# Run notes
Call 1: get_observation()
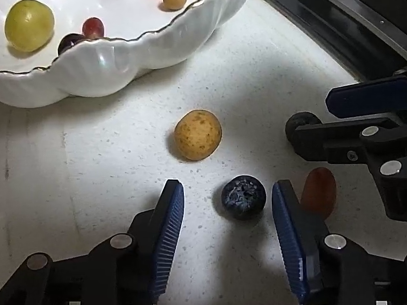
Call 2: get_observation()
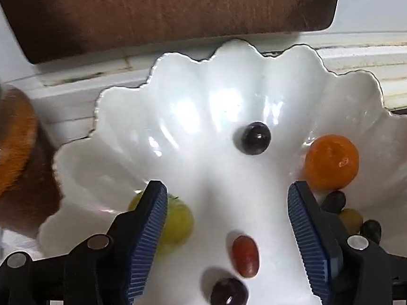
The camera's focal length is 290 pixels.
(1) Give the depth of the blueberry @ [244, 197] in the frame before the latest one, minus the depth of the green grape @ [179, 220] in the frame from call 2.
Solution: -5.5cm
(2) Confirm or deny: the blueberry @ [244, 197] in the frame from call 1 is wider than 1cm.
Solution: Yes
